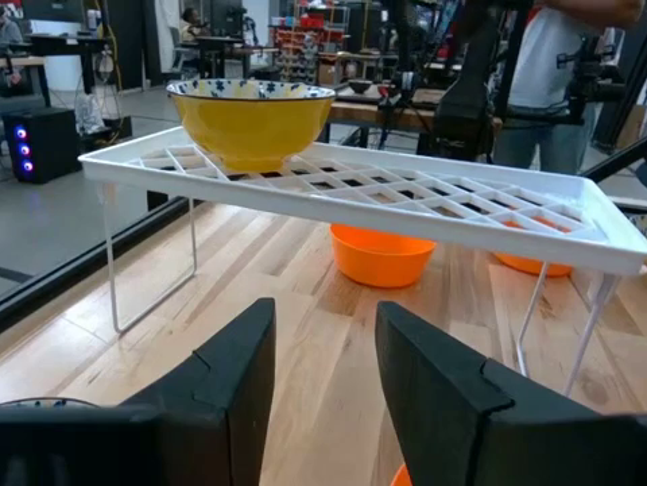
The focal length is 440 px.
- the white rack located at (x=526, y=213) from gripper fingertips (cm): 22.3
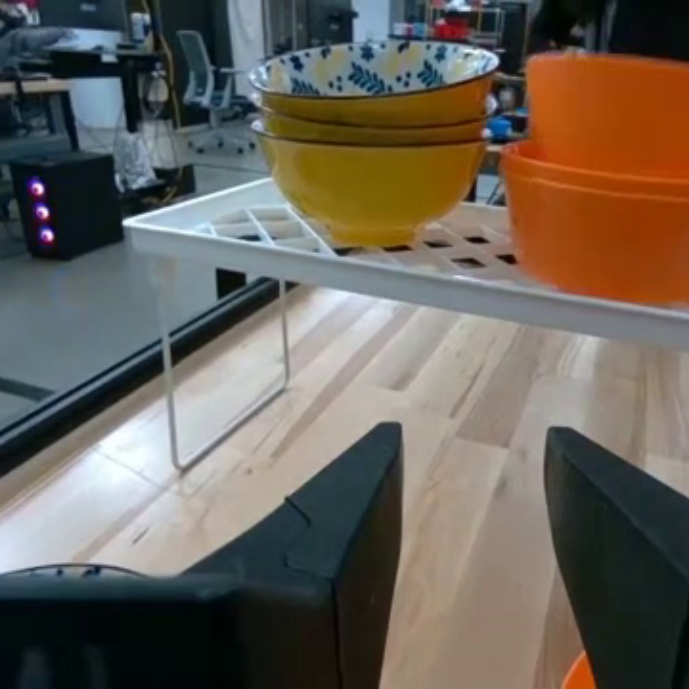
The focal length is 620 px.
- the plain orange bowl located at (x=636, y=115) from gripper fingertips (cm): 17.1
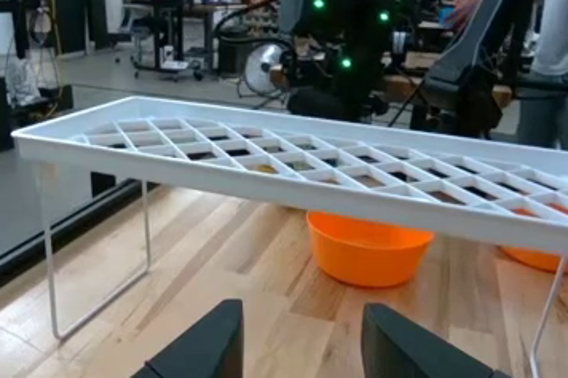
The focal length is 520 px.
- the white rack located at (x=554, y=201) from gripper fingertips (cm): 22.7
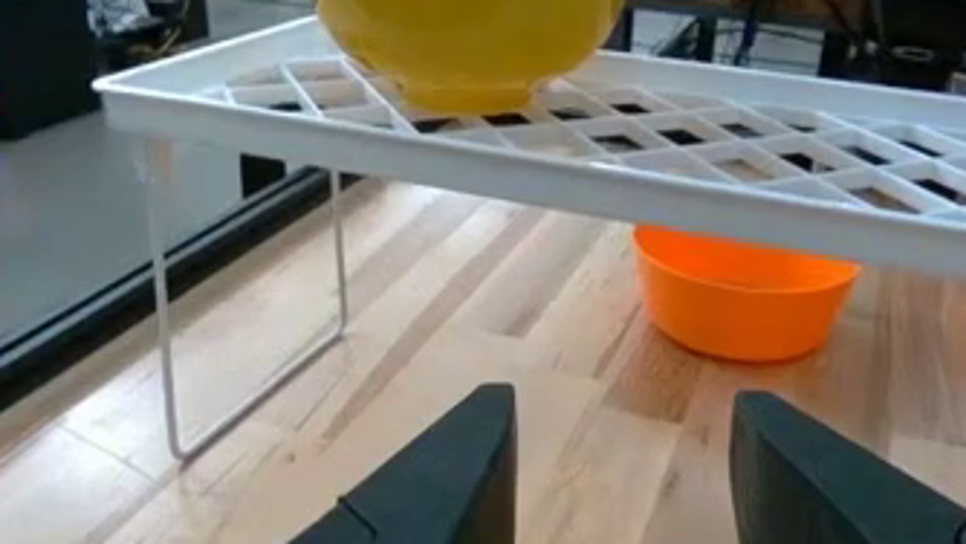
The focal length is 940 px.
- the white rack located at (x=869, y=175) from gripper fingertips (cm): 19.1
